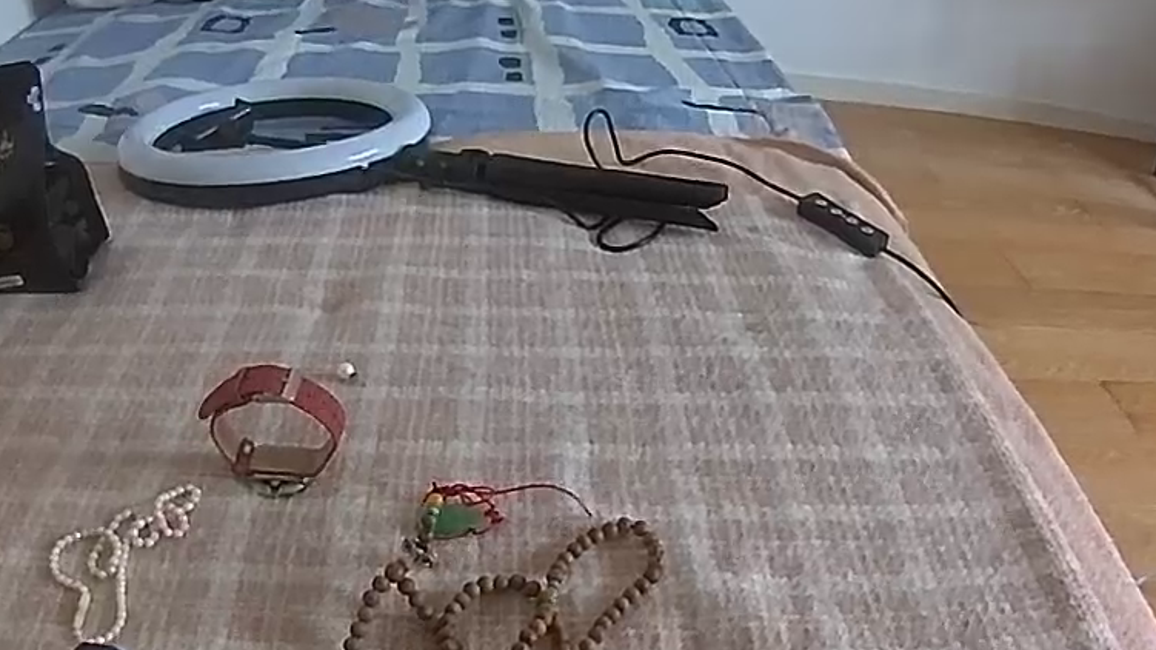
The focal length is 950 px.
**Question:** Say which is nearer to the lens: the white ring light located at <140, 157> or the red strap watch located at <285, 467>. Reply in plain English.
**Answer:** Between the white ring light located at <140, 157> and the red strap watch located at <285, 467>, the one more in the foreground is the red strap watch.

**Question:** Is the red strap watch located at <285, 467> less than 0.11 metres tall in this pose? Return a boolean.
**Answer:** True

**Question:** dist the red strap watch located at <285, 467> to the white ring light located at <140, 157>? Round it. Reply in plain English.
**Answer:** A string stretched from the red strap watch located at <285, 467> to the white ring light located at <140, 157> would measure 0.36 metres.

